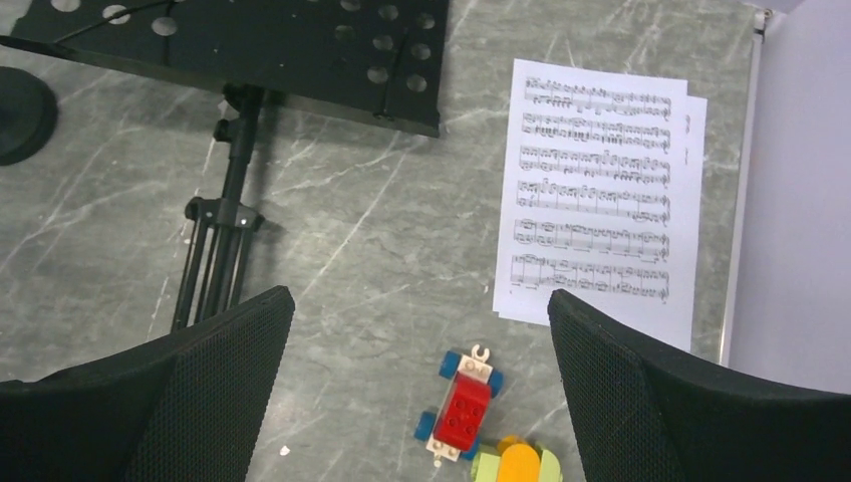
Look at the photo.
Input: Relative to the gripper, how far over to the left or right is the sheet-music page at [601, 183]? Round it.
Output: 0.20 m right, more or less.
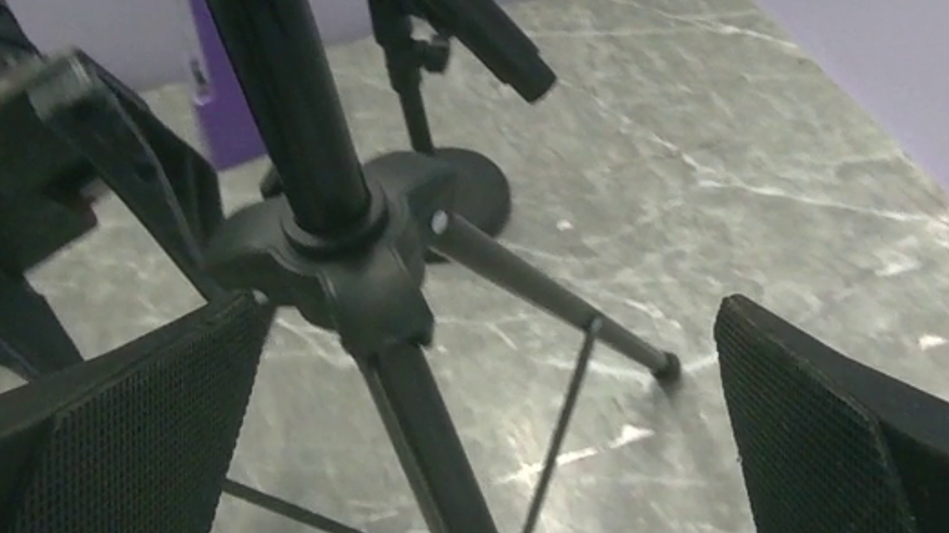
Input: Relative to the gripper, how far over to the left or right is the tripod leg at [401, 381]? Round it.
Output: 0.02 m left, more or less.
